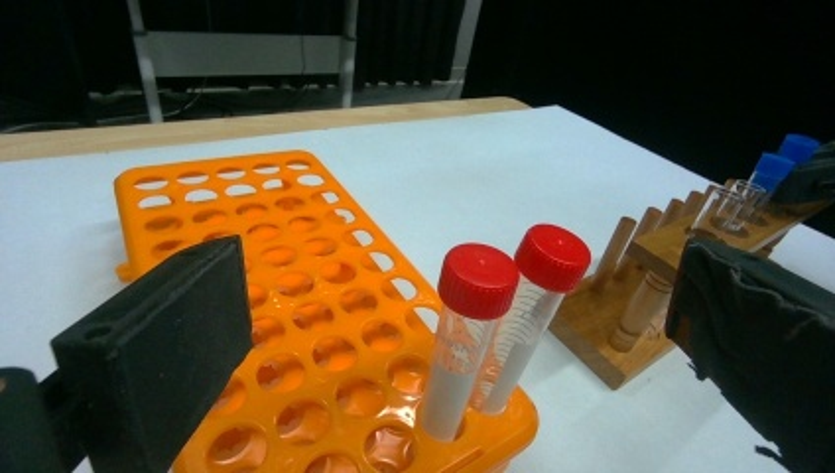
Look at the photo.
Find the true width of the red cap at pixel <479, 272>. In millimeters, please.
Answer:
19
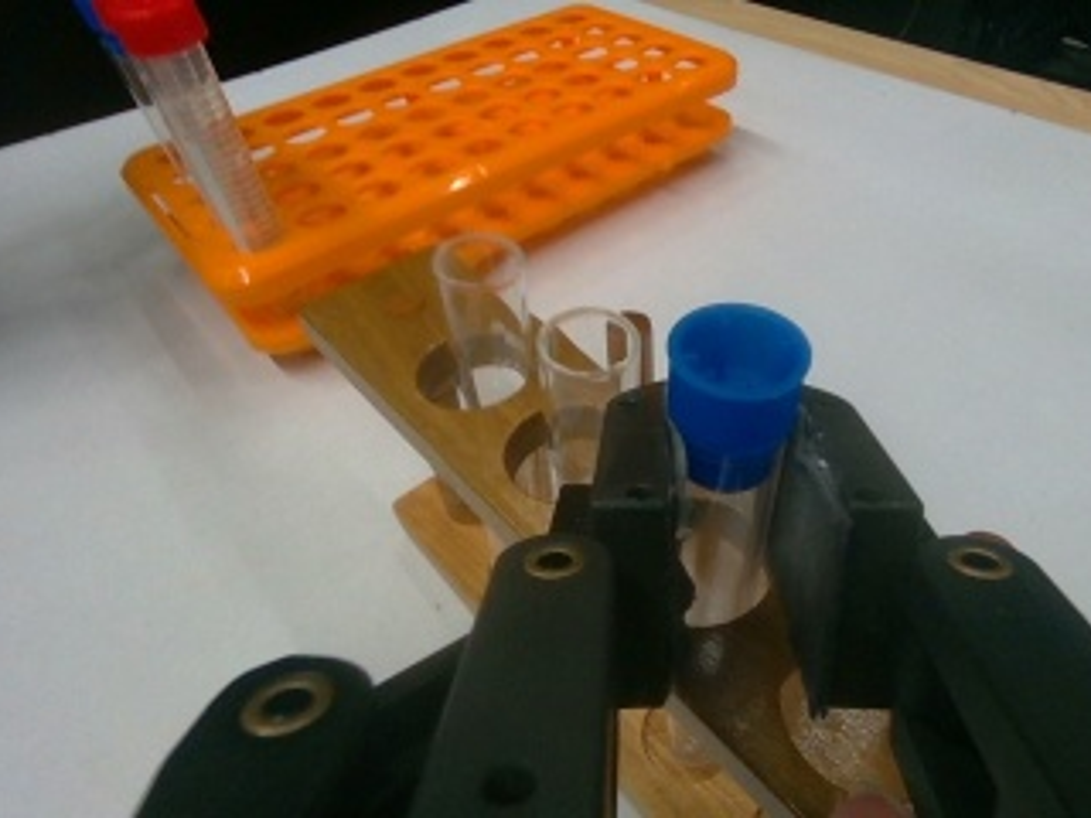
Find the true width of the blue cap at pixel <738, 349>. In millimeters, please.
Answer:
13
